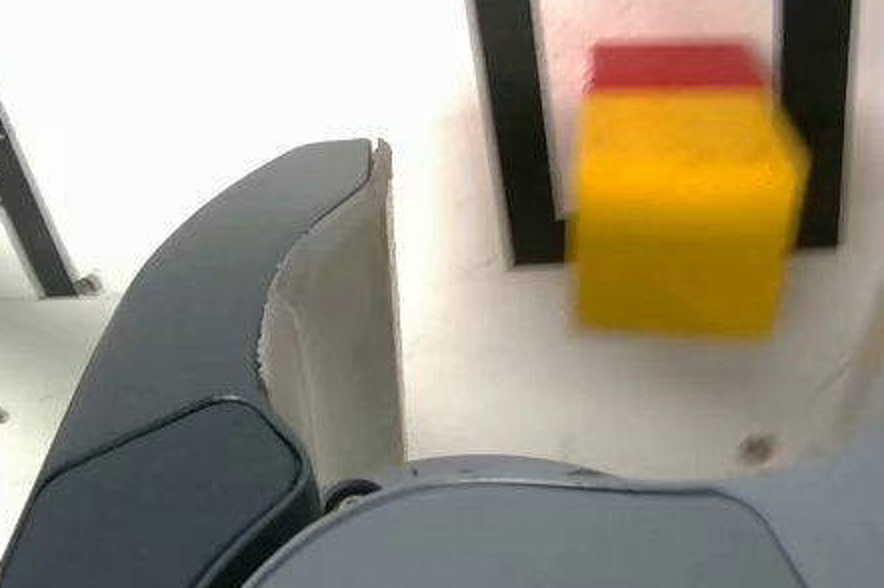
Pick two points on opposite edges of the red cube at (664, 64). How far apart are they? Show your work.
Real size ~ 4.1 cm
Edge pixels: (590, 67), (760, 62)
Apparent size = sqrt((760 - 590)**2 + (67 - 62)**2) = 170 px
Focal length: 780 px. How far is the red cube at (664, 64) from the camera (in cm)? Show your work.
Depth = focal length * real size / apparent size = 780 * 4.1 / 170 = 18.8 cm
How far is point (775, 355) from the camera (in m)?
0.248
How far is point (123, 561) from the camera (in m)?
0.063
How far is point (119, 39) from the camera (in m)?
0.251
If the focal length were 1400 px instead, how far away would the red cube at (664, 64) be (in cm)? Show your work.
Depth = focal length * real size / apparent size = 1400 * 4.1 / 170 = 33.8 cm
